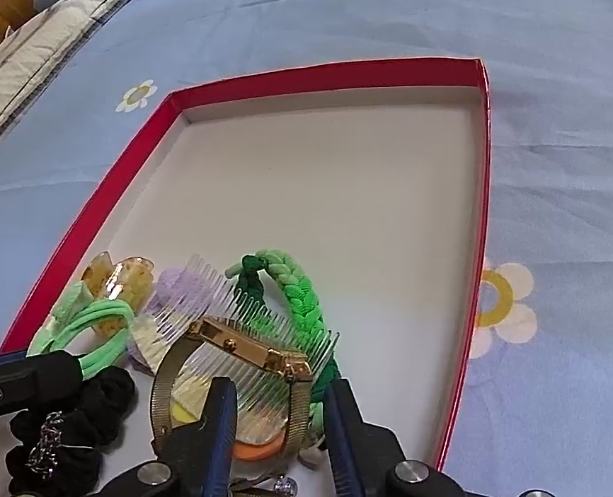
The point at (147, 216) is how far from the camera? I need it in metres. A rough figure will do.
Answer:
0.25 meters
what's the real distance the point at (129, 252) to the point at (56, 187)
I need it in metres. A rough figure will do.
Answer:
0.14 meters
Distance between the point at (410, 108) and the point at (508, 118) please
I need it in metres. A rough figure will do.
Answer:
0.05 meters
Estimate how far from the lens the point at (56, 187) is. I need it in metres. A rough figure will do.
Answer:
0.32 meters
Less than 0.087 meters from the camera: is that where the point at (508, 118) is?
Answer:
No
